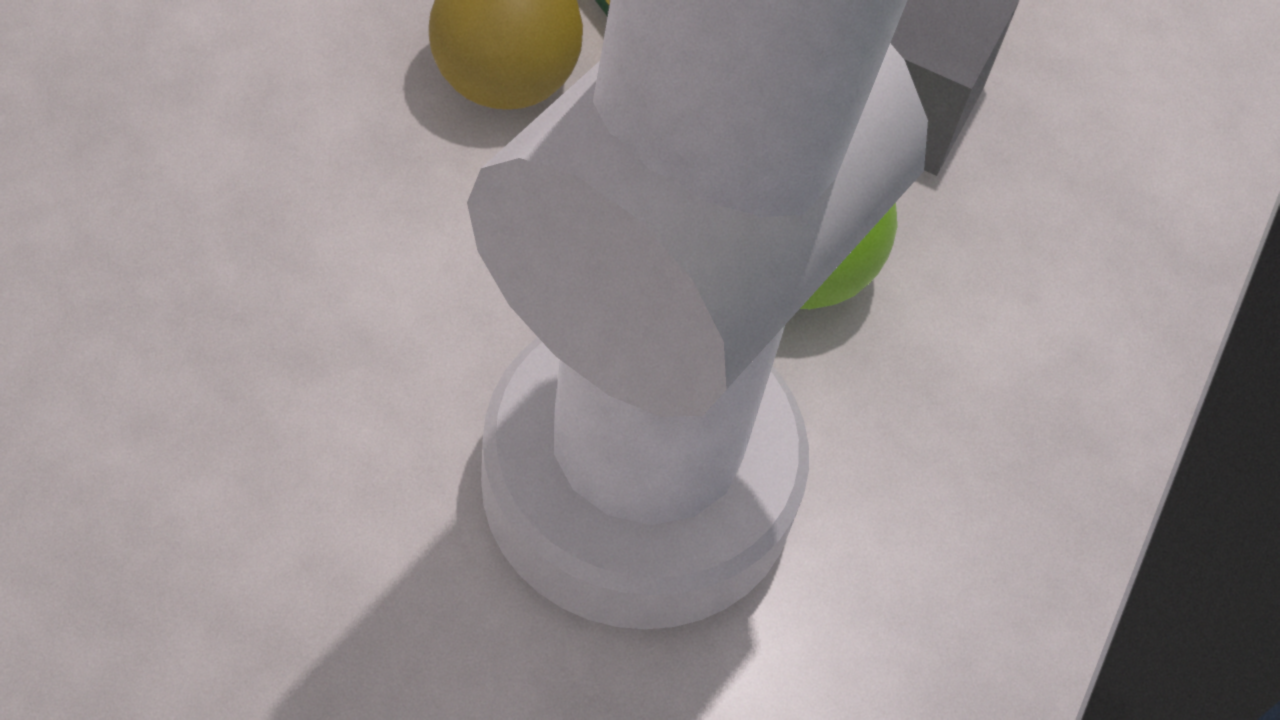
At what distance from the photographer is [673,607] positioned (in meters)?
0.53

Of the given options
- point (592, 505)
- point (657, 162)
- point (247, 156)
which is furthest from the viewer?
point (247, 156)

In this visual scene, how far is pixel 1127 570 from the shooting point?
0.57m

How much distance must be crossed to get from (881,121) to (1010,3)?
24.3cm

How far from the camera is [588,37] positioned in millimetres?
670

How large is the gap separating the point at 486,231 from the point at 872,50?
0.380ft

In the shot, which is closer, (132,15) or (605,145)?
(605,145)

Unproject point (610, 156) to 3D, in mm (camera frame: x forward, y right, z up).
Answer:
(381, -7, 45)

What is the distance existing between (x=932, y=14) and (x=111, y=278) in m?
0.31

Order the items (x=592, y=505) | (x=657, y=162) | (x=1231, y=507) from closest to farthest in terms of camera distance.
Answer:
(x=657, y=162)
(x=592, y=505)
(x=1231, y=507)

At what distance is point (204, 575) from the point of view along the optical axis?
1.770 ft

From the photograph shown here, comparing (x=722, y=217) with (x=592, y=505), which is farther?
(x=592, y=505)

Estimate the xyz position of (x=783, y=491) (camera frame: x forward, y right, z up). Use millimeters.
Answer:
(535, 45, -41)

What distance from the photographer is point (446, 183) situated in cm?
62.7

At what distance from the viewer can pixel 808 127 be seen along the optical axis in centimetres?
36.3

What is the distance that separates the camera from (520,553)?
0.53m

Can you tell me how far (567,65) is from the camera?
62.1 centimetres

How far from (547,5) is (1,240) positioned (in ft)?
0.68

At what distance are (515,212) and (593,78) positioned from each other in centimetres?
3.8

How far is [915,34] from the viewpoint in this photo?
0.62 meters

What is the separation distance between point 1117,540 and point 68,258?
14.67 inches

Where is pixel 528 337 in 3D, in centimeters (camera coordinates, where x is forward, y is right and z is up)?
(59.6, -3.9, 0.8)

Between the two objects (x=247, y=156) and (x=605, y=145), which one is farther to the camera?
(x=247, y=156)
